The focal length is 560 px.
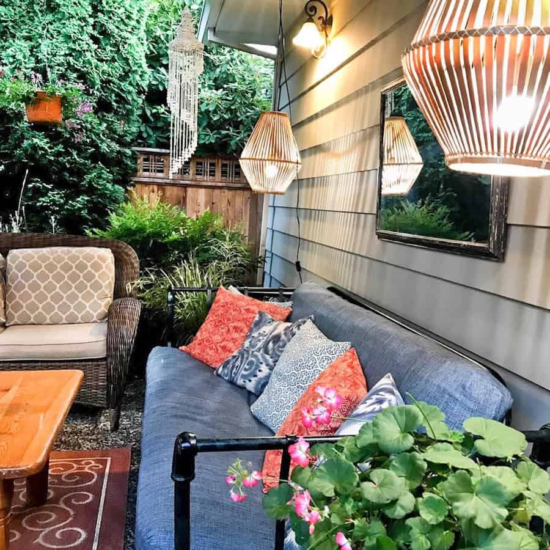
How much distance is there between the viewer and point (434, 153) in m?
1.83

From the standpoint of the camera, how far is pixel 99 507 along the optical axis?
7.02ft

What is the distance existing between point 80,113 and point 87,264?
269cm

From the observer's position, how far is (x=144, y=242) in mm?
4082

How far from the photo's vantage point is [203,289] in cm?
304

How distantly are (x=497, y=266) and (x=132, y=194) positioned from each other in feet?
15.4

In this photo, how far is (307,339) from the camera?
2.00 metres

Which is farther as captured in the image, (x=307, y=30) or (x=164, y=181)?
(x=164, y=181)

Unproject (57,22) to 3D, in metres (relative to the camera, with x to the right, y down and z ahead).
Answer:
(-2.13, -2.46, 5.47)

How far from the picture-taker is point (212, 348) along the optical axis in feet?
8.48

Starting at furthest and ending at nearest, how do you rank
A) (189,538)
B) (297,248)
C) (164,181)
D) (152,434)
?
(164,181), (297,248), (152,434), (189,538)

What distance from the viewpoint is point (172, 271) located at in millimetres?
3988

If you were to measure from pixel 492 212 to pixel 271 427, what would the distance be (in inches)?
38.0

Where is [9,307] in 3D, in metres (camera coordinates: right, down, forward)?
(-1.53, 0.18, 3.22)

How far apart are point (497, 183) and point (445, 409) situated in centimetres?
61

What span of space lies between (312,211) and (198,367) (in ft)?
4.39

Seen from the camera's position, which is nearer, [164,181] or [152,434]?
[152,434]

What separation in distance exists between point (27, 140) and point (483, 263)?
4933 millimetres

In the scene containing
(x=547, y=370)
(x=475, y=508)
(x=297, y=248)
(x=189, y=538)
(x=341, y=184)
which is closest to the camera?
(x=475, y=508)

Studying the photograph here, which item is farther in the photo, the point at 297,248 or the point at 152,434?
the point at 297,248

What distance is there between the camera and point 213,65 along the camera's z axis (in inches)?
251

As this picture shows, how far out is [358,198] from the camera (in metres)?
2.58

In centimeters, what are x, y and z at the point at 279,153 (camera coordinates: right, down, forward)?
(2, -62, 288)
